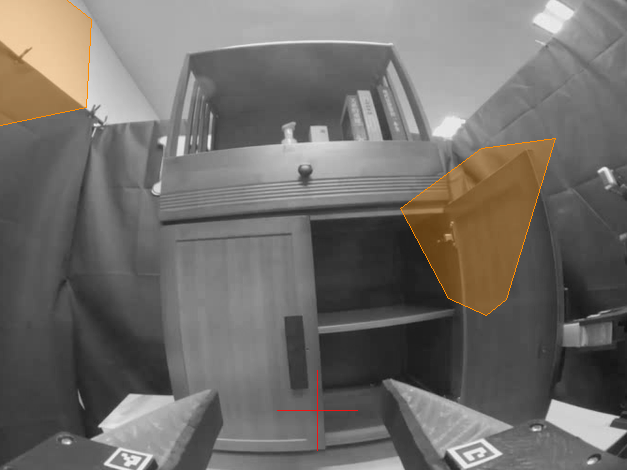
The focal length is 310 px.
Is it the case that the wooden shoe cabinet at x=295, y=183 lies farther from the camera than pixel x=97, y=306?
Nope.
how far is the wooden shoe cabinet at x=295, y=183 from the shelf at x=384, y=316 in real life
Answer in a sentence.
The 3D distance between the shelf at x=384, y=316 and the wooden shoe cabinet at x=295, y=183 comes to 360 mm.
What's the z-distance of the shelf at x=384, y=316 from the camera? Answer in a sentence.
The distance between the lens and the shelf at x=384, y=316 is 592 mm.
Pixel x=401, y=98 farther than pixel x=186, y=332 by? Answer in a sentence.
The front-to-back separation from pixel x=186, y=332 back to pixel x=401, y=98 is 320 mm.
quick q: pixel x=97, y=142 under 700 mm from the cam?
Nope.
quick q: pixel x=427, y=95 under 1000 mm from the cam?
Nope.
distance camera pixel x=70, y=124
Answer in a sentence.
Pixel x=70, y=124 appears at a camera distance of 994 mm.
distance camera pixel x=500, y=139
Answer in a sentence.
Looking through the camera, pixel x=500, y=139 is about 1152 mm away.
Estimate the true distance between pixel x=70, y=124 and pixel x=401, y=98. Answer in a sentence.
Measured in 3D, the distance from pixel x=70, y=124 to pixel x=401, y=98 is 1449 mm.
